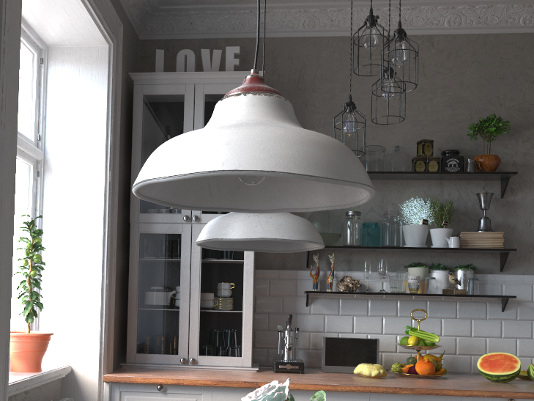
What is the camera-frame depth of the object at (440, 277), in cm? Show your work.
Opposite edges: (436, 262), (441, 293)
Real size across the view ≈ 20.6 cm
Size in the image = √((441 − 436)² + (293 − 262)²) = 31 px
Focal length ≈ 650 px
Distance = focal length × real size / size in the image = 650 × 20.6 / 31 = 431.9 cm
